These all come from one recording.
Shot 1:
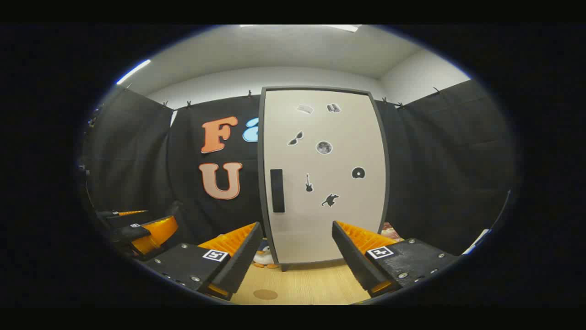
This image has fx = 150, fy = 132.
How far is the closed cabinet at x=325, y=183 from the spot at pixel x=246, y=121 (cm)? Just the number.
82.2
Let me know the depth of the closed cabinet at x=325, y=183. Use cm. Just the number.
40.3
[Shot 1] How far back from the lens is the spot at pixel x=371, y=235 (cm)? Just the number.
10.0
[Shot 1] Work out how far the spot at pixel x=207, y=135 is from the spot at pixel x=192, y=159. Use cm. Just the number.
23.5
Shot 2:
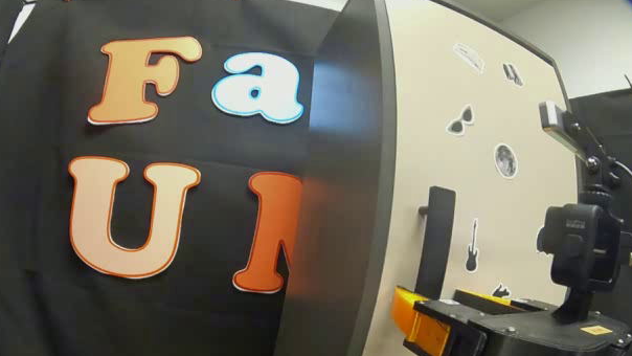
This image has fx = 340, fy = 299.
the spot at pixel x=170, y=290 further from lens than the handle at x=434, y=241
yes
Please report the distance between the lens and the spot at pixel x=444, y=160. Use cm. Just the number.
32.7
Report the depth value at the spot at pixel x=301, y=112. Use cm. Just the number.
82.0
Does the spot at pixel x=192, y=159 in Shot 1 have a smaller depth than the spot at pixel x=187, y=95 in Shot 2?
no
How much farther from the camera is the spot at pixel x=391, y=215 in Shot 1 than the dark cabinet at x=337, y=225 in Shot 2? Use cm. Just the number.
63.6
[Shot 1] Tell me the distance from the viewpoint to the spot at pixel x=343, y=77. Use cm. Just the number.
171.5
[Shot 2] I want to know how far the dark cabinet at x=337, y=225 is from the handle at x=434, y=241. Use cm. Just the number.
14.8
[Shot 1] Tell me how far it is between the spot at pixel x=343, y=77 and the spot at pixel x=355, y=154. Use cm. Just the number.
208.4
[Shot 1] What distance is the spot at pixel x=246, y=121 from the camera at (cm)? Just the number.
95.9
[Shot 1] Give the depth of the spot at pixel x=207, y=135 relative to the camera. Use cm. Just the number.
94.0
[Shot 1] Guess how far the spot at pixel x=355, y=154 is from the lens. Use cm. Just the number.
40.4
